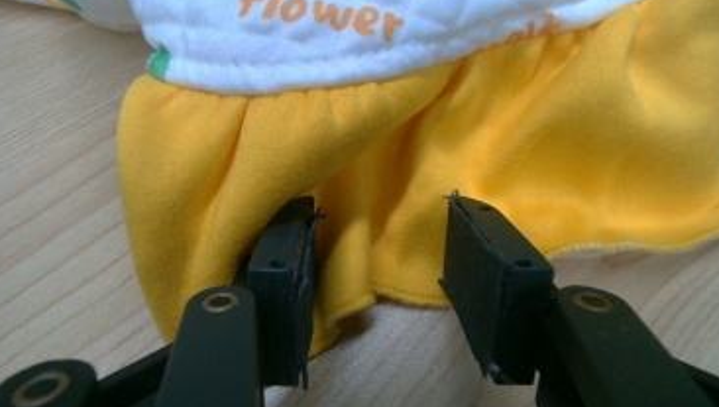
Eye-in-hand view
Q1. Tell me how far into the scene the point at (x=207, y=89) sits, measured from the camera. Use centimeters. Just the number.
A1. 8.3

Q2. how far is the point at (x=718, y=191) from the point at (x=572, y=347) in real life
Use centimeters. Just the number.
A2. 7.0

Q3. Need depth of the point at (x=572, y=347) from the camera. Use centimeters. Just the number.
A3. 6.2

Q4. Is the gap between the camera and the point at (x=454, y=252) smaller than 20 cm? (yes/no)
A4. Yes

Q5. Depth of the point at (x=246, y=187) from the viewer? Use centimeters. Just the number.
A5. 8.2

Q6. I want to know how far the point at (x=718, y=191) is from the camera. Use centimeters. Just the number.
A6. 10.2

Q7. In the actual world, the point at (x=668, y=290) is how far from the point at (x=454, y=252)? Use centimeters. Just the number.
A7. 6.4

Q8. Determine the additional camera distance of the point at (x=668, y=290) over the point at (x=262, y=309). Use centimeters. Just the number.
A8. 4.1

